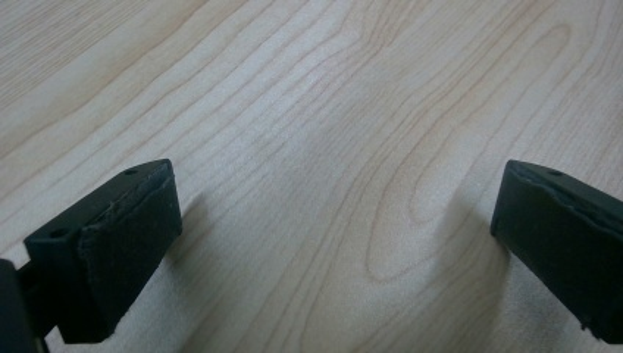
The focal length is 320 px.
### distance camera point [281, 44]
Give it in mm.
~121 mm

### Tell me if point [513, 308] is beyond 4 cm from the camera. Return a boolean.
true

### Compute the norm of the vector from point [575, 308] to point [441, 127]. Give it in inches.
~2.5 in

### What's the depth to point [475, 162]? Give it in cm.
~10.4 cm

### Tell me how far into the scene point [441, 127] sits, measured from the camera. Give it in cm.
~10.9 cm

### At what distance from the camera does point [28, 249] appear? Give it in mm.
~52 mm

